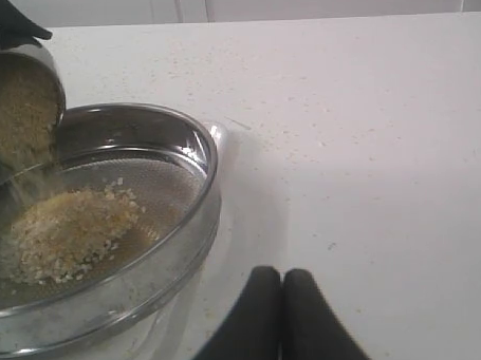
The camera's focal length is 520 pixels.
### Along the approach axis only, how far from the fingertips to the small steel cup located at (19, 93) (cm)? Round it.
22cm.

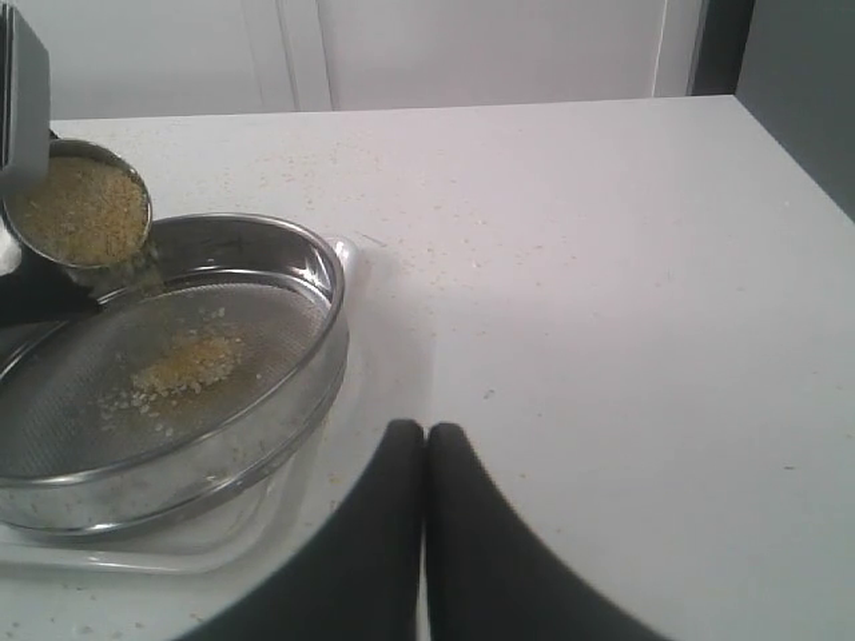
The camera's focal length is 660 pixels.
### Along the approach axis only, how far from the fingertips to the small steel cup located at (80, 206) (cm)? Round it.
20cm.

